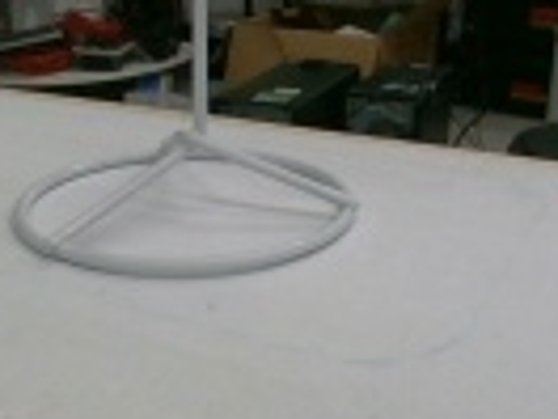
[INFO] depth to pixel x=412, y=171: 42.6cm
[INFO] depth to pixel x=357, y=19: 300.4cm
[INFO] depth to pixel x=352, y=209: 36.4cm
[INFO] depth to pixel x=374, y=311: 29.8cm
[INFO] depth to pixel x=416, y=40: 277.4cm
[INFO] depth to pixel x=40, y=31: 323.7cm
